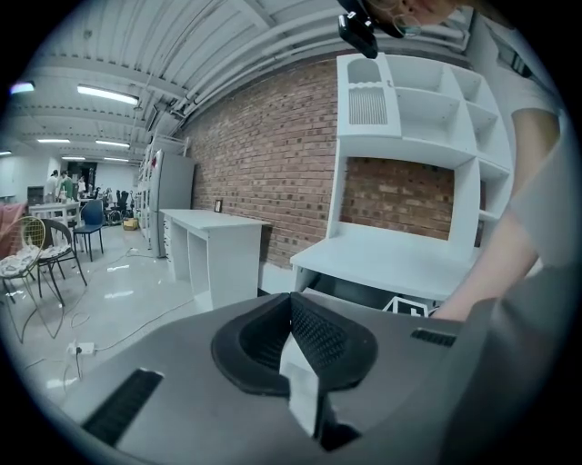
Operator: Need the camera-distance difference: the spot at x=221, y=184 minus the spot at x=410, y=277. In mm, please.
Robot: 1238 millimetres
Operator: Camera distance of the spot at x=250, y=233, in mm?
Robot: 1003 millimetres
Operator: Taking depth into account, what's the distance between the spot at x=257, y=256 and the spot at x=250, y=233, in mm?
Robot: 230 millimetres
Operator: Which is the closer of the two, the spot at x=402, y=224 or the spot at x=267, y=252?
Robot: The spot at x=402, y=224
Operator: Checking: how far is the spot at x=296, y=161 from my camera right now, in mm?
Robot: 1045 millimetres
